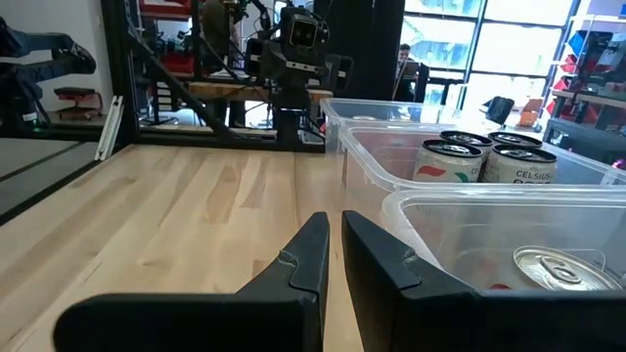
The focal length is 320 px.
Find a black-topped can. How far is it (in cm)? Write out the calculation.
Pixel: (448, 159)
Opposite edges: (417, 160), (481, 162)
Span in pixels = sqrt((481 - 417)^2 + (162 - 160)^2) = 64 px
Real span: about 5.8 cm
Distance = focal length * real span / span in pixels = 320 * 5.8 / 64 = 29.0 cm
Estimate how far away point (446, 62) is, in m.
4.384
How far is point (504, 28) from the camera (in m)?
4.179
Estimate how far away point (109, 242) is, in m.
0.385
